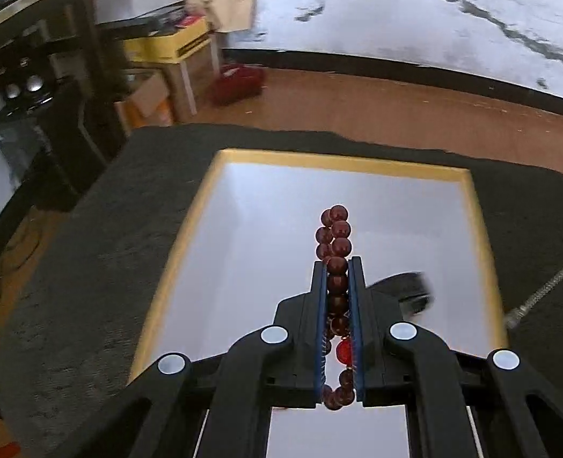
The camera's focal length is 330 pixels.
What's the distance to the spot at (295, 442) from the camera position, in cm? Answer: 24.1 centimetres
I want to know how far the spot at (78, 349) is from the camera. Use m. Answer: 0.301 metres
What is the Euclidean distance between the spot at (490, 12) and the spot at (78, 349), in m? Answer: 1.707 metres
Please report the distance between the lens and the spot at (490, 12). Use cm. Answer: 99.1 centimetres
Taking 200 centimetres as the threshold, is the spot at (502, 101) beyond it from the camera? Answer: no
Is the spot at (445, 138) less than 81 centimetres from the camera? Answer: no
